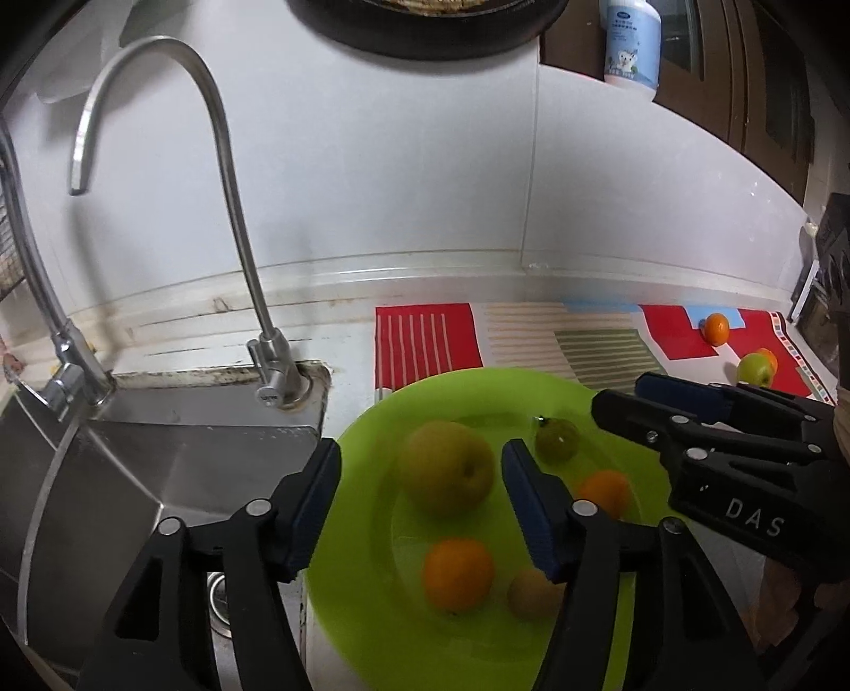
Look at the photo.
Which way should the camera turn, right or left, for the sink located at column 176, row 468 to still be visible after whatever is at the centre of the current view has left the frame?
left

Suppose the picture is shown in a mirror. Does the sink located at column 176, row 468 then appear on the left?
no

